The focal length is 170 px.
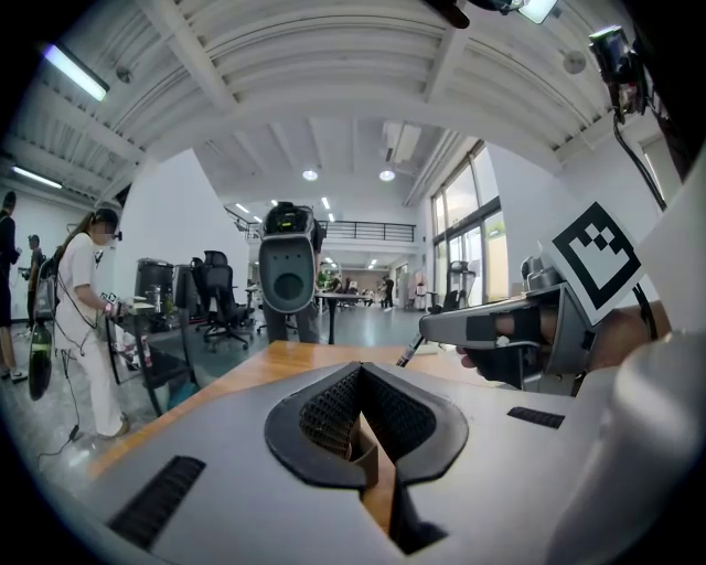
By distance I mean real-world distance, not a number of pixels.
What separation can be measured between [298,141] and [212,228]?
3.902 m

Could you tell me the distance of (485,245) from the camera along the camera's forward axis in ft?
10.205

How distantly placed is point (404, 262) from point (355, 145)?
4.377 meters

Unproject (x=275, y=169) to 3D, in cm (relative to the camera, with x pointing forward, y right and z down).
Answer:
(560.2, -326.0, -451.6)

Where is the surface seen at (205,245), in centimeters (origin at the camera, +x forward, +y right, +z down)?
(282.6, -322.7, -76.6)

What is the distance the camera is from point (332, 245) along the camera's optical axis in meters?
6.270

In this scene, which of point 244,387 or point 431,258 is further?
point 431,258

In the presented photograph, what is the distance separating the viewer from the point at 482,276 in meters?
3.242

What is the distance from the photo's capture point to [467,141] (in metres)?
2.910

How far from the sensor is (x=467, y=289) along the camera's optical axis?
6.809 feet

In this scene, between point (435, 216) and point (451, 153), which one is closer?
point (451, 153)

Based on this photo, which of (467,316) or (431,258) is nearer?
(467,316)

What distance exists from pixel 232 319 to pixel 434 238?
588.0cm

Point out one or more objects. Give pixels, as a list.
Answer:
- holder (364, 443)

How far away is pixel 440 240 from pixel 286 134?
6007mm

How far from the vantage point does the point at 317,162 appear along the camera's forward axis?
17.742 feet

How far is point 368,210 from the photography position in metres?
6.263

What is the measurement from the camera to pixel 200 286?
4.814ft
